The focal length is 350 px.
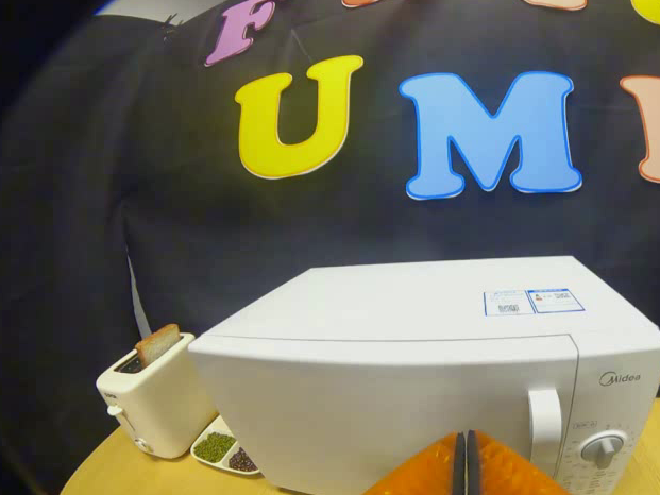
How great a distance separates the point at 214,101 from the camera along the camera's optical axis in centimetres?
86.4

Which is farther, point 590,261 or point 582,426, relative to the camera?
point 590,261

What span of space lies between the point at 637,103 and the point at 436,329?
716 millimetres

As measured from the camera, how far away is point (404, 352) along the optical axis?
222 mm

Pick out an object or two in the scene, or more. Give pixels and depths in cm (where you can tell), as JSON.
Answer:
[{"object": "small divided dish", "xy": [229, 454], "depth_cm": 43.5}, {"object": "round dial", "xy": [604, 448], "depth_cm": 15.8}, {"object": "white toaster", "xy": [151, 404]}, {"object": "white microwave", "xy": [420, 380], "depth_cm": 21.1}]

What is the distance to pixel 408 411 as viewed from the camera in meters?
0.220

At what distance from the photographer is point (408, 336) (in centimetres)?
24.5

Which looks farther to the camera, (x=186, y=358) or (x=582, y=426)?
(x=186, y=358)

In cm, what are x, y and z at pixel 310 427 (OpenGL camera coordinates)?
(-2.9, -16.9, -26.2)

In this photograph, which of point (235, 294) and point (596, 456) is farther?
point (235, 294)

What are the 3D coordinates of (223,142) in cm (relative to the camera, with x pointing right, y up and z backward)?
(-30.0, 30.7, -84.3)

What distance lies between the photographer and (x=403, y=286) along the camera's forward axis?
0.375 metres

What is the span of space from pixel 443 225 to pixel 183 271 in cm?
70.7

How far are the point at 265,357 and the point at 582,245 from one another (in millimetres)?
616

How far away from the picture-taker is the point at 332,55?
0.730m

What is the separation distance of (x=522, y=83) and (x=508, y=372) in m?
0.670

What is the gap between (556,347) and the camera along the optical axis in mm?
179

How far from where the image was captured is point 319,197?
748 mm
